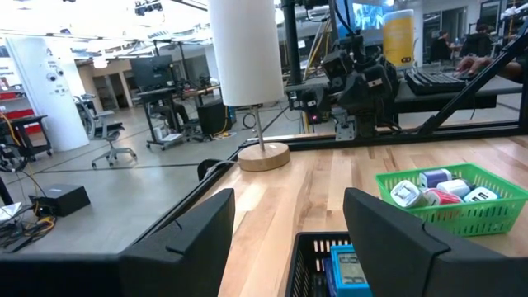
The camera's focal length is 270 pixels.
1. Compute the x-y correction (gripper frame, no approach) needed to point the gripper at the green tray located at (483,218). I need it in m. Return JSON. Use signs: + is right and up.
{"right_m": 0.252, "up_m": -0.131}
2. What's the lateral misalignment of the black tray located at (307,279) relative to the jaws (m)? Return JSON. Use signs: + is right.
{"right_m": 0.035}
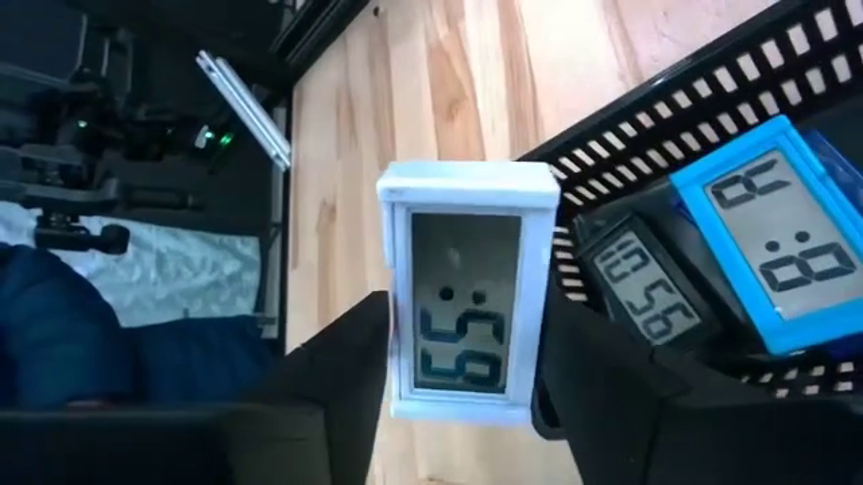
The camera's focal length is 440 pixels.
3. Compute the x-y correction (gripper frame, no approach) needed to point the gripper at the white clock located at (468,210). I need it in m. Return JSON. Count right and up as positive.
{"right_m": -0.003, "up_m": 0.030}
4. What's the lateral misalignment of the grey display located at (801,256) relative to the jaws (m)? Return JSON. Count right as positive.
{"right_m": 0.095}
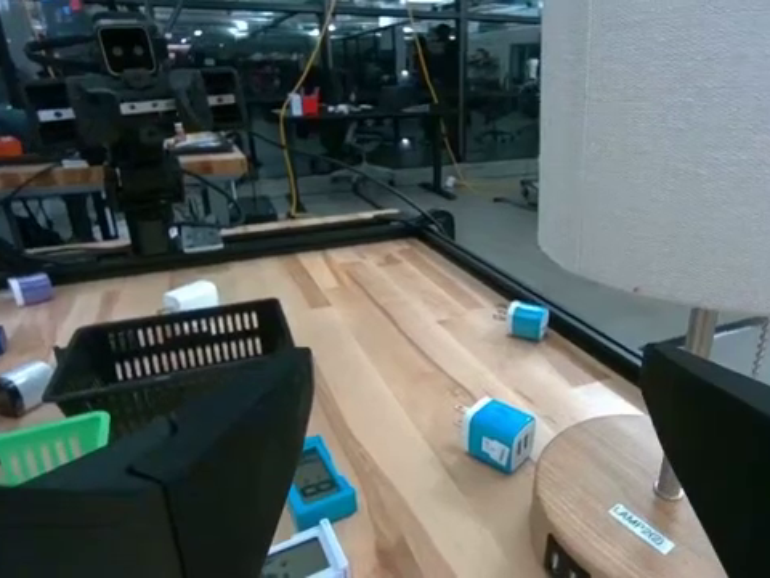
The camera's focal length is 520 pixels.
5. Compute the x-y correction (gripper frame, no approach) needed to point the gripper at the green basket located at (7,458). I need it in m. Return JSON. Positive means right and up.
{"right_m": -0.252, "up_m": -0.134}
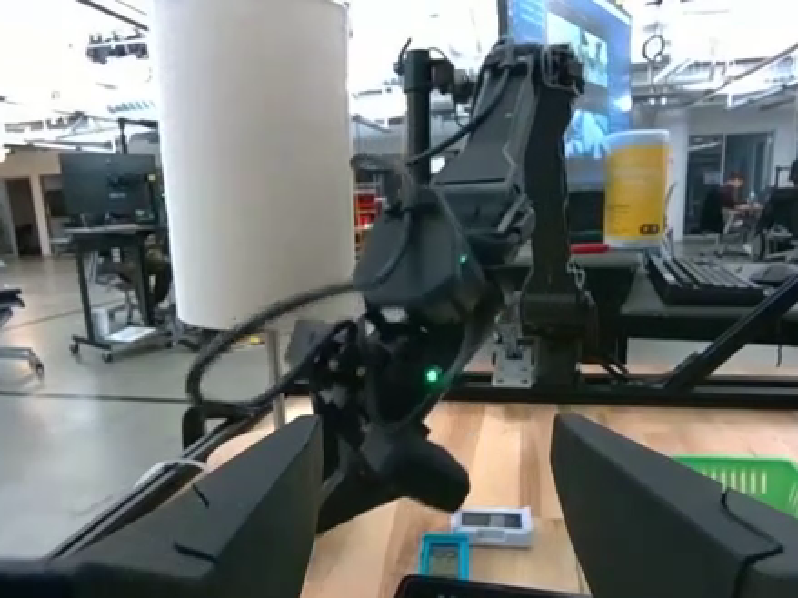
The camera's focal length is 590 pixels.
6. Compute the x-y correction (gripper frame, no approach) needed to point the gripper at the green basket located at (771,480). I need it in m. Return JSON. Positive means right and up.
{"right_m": 0.279, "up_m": -0.200}
